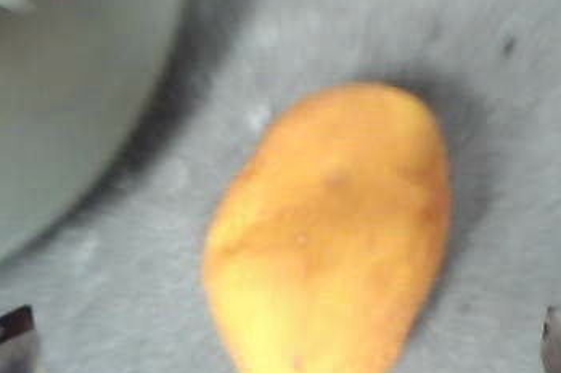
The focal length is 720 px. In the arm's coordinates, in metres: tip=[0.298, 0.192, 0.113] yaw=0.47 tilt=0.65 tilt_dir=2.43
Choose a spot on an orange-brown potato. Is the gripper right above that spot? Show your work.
Orange-brown potato: at (330, 229)
Spot straight below the gripper: (347, 332)
Offset right in the picture ≈ -0.004 m
Offset up in the picture ≈ 0.026 m
Picture right, in the arm's axes = (cos(yaw), sin(yaw)) = (cos(0.47), sin(0.47)) = (0.892, 0.453)
Picture up, in the arm's axes = (-sin(yaw), cos(yaw)) = (-0.453, 0.892)
Move = offset right * picture right + offset up * picture up = -0.004 * (0.892, 0.453) + 0.026 * (-0.453, 0.892) = (-0.015, 0.021) m
New position = tip + move = (0.298, 0.192) + (-0.015, 0.021) = (0.283, 0.213) m
Distance to move = sqrt((-0.015)^2 + 0.021^2) = 0.026 m
Lined up (within 0.02 m)? 0.026 >= 0.02, so no
